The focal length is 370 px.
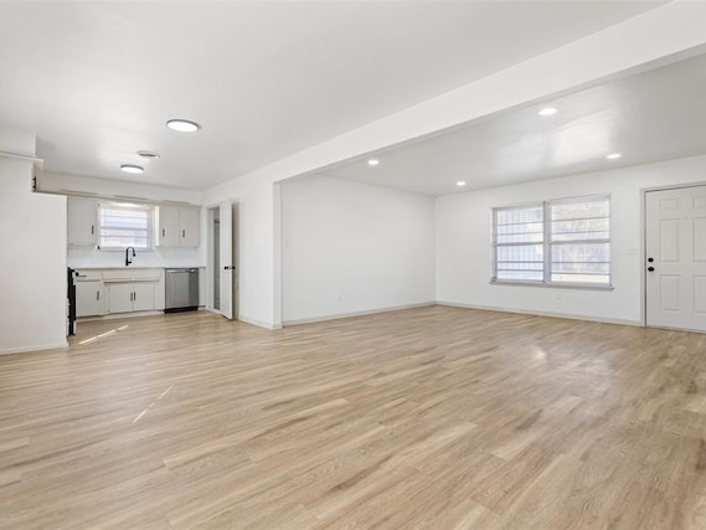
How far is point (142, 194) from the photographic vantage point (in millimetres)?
7193

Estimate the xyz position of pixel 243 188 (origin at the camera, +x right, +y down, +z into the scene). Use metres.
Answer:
(-1.89, -1.33, 6.47)

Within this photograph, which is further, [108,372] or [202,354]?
[202,354]

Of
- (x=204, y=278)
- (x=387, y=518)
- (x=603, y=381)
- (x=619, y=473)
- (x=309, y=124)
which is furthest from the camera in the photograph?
(x=204, y=278)

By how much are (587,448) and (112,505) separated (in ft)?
7.98

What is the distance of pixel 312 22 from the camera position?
2.31 meters

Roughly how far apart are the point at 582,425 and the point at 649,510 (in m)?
0.84

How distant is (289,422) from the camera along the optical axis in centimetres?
246

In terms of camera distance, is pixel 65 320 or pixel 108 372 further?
pixel 65 320

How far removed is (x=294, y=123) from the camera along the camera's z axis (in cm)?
399

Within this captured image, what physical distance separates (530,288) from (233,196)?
5.82 metres

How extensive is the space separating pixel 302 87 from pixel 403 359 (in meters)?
2.81

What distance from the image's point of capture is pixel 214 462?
1.97 m

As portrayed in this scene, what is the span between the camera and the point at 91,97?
334 cm

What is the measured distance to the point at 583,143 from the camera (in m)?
4.68

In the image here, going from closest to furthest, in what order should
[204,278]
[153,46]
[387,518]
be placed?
[387,518], [153,46], [204,278]

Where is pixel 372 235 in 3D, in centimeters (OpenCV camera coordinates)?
(39, -59, 737)

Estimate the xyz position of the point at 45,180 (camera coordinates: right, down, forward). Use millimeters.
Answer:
(-5127, -1405, 6241)

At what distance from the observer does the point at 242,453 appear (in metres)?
2.07

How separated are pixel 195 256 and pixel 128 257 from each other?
4.07 feet

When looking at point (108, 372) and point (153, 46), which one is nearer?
point (153, 46)

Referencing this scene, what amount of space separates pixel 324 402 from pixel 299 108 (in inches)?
106

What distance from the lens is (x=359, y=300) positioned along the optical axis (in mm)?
7109
